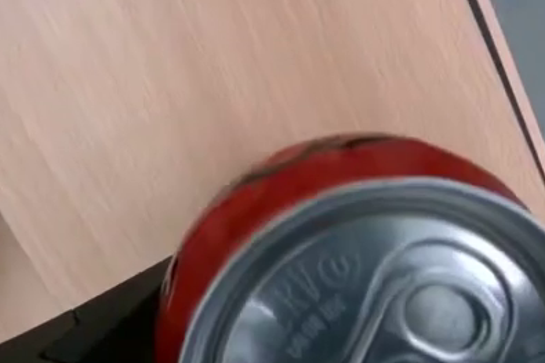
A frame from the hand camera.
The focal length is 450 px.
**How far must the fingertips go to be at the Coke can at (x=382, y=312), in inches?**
Roughly 1.8 inches.

